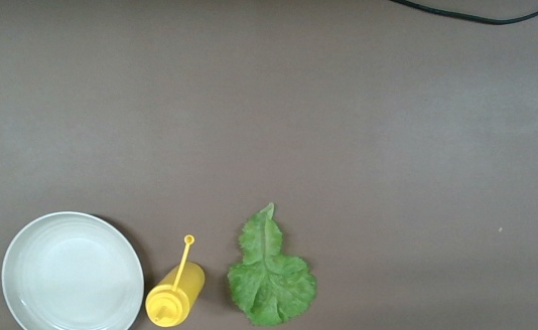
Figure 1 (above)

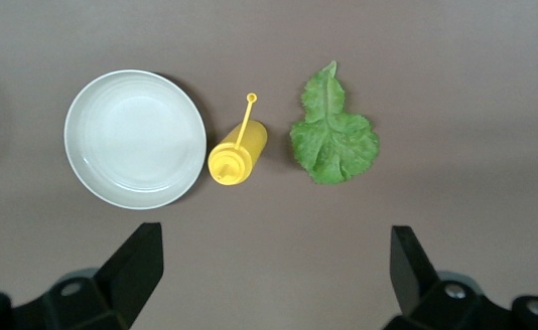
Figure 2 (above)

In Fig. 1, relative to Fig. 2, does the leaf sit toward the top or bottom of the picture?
bottom
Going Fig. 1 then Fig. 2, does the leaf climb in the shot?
yes
